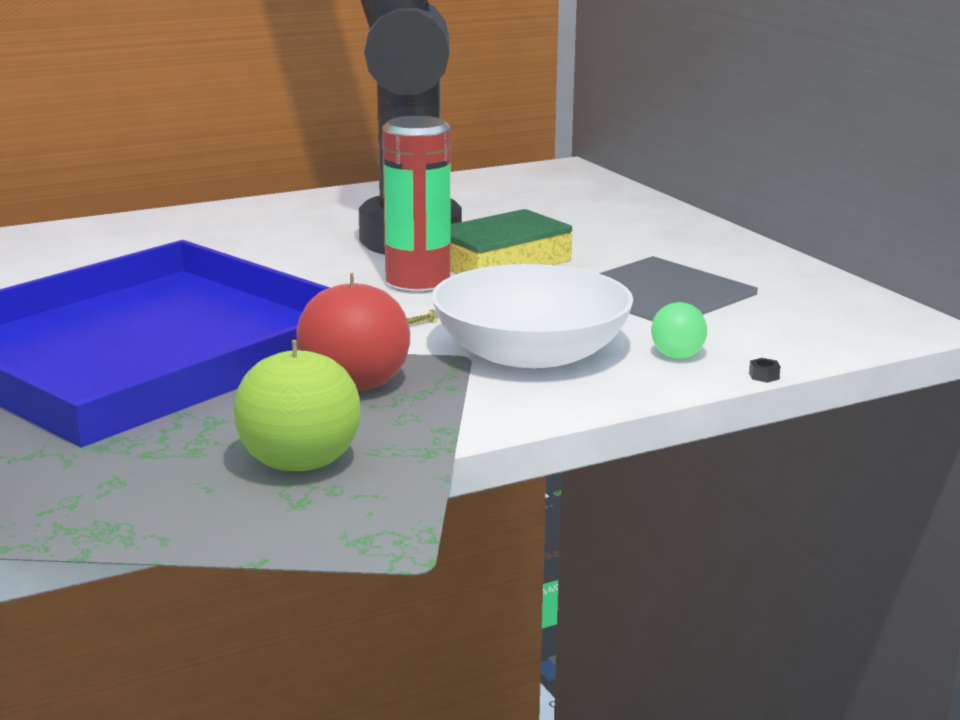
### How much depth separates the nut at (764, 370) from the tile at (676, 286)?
16.8 centimetres more distance.

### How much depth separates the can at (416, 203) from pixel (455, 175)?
37.5 centimetres more distance.

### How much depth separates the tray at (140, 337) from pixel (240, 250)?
20.5 centimetres more distance.

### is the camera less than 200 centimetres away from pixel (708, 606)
Yes

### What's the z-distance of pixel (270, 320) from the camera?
About 105.3 centimetres from the camera.

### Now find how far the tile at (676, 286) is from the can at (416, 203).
Roughly 21.9 centimetres in a straight line.

